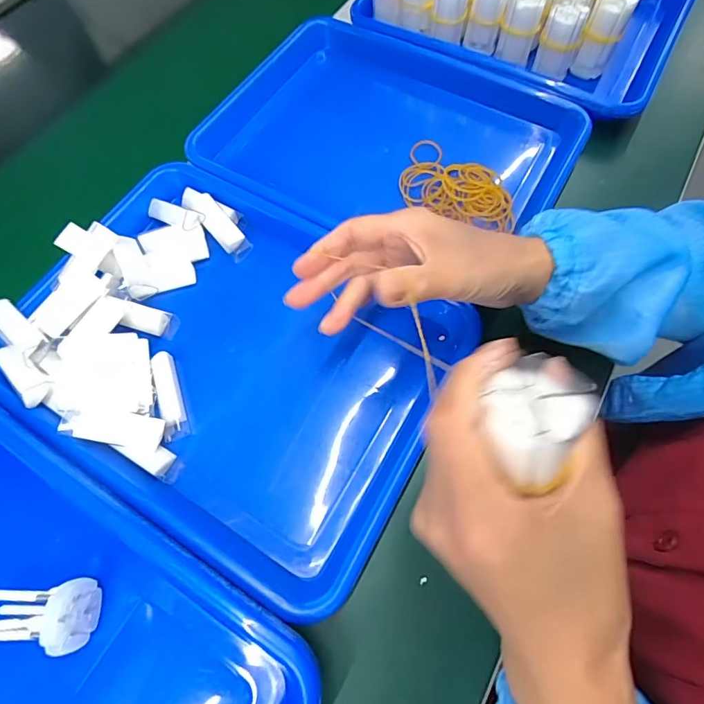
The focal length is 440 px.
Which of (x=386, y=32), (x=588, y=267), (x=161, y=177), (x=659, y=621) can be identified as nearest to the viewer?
(x=659, y=621)

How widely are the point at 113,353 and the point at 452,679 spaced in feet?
1.037

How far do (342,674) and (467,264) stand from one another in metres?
0.259

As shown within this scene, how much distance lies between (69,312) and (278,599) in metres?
0.263

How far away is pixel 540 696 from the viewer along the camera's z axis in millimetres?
184

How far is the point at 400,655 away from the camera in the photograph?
0.277 metres

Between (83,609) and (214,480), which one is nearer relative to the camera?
(83,609)

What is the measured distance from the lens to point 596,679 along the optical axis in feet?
0.578

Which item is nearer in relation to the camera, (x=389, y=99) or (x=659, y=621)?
(x=659, y=621)

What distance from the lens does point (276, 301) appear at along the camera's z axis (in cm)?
37.8

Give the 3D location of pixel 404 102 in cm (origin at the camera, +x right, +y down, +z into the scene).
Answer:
(5.9, -28.6, 47.8)

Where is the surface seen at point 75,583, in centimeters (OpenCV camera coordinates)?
(-16.3, 13.4, 26.8)

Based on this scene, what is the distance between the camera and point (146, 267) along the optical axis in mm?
365

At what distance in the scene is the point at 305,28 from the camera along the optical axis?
1.509 ft

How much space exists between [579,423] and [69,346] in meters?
0.350

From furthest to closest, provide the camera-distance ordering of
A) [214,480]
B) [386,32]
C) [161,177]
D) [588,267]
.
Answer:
[386,32] → [161,177] → [214,480] → [588,267]

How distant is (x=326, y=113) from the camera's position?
0.512 metres

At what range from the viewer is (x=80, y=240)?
35.6 cm

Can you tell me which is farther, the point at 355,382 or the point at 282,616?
the point at 355,382

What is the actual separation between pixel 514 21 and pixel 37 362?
1.722 feet

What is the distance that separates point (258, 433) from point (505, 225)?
0.916ft

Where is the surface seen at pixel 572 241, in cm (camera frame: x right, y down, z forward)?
(13.7, -7.0, 26.7)

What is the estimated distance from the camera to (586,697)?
0.178 meters
